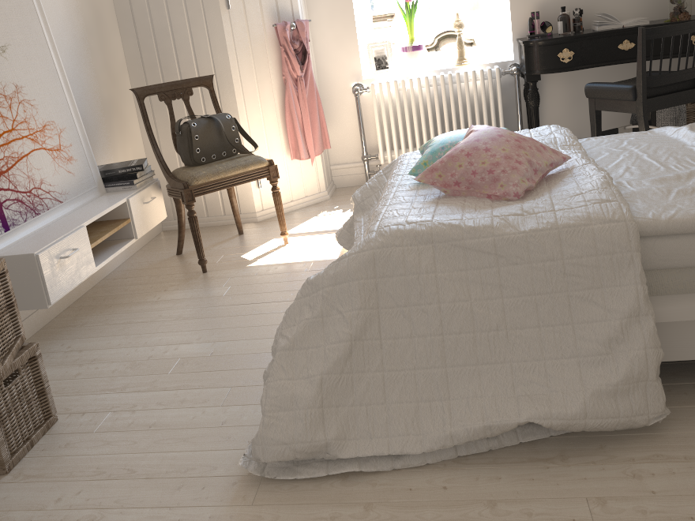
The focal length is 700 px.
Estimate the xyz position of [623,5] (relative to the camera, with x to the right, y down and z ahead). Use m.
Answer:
(1.64, -1.51, 4.04)

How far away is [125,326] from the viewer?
113 inches

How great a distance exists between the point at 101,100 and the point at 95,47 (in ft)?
0.91

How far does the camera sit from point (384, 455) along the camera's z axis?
1.77m

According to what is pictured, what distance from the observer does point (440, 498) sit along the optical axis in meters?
1.64

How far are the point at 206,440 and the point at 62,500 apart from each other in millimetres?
387

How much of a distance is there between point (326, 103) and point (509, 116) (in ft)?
3.84

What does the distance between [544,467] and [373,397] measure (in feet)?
1.44

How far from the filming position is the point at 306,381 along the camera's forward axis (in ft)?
5.94

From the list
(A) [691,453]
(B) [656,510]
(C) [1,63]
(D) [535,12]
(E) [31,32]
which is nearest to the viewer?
(B) [656,510]

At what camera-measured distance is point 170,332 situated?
274cm

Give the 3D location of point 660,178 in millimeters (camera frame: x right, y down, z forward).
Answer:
(932, -246, 2069)

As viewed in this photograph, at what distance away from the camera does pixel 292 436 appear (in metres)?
1.75

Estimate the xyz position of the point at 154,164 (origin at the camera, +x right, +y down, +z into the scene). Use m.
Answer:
(-1.15, -0.57, 4.09)

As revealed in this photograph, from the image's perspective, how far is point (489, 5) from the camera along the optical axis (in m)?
4.37

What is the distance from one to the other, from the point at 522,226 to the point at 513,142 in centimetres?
41

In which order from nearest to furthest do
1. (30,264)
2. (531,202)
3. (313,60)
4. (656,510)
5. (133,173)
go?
(656,510) → (531,202) → (30,264) → (133,173) → (313,60)

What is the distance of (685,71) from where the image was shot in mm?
3288

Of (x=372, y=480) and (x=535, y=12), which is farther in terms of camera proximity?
(x=535, y=12)

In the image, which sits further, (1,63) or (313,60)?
(313,60)

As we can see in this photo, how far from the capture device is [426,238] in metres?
1.88

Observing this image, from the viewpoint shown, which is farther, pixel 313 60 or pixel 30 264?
pixel 313 60

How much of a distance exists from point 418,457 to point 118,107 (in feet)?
9.21
